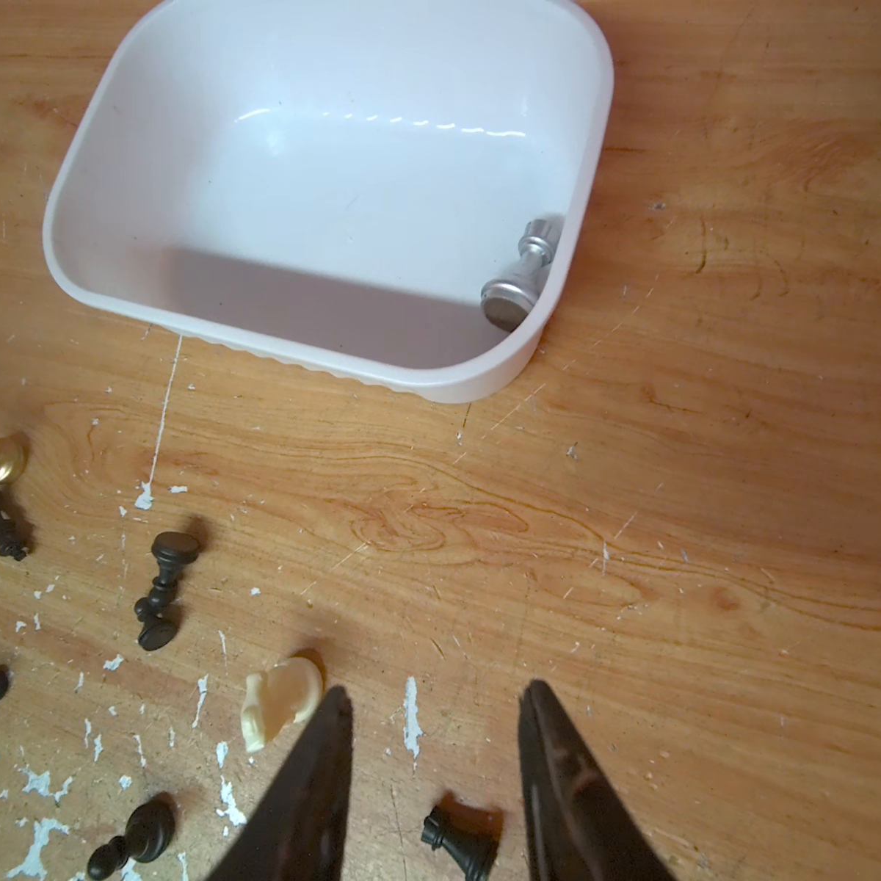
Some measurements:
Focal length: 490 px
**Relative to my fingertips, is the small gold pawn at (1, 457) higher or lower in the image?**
The small gold pawn at (1, 457) is higher in the image.

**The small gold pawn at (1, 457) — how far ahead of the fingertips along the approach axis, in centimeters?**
Something like 18.1 centimeters.

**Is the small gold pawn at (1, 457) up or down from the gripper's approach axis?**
Move the gripper down.

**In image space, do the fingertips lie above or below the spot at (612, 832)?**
The fingertips appear above the spot at (612, 832) in the image.

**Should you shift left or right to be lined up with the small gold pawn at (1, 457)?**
Confirmed: left.

